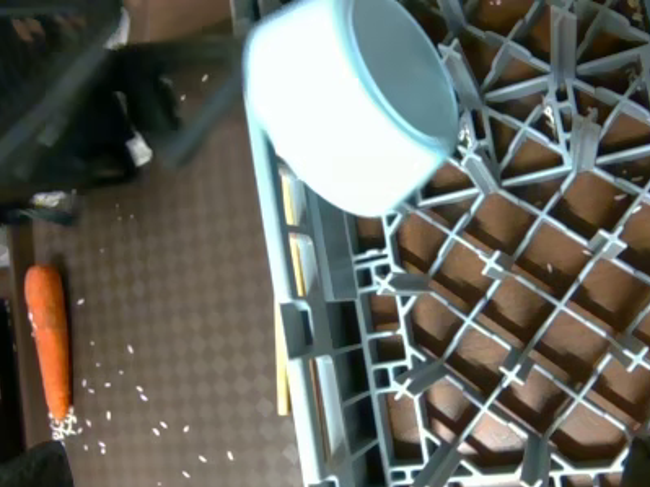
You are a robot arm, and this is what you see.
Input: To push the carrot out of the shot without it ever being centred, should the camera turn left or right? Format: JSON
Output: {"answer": "right"}
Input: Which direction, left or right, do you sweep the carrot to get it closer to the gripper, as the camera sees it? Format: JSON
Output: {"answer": "right"}
